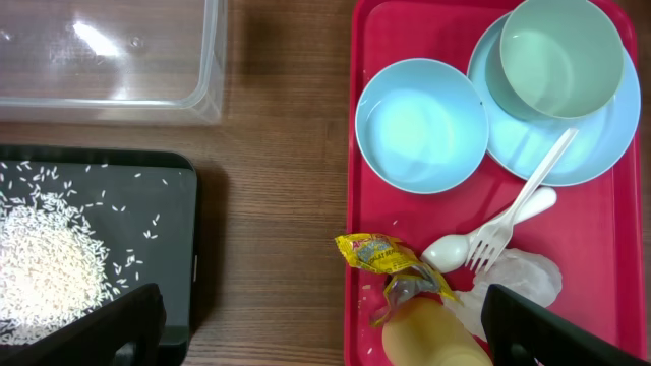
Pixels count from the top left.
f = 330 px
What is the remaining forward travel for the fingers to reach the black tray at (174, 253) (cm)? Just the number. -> 17.6
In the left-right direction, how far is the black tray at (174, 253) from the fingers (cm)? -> left: 14.1
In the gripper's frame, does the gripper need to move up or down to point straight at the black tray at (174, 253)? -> down
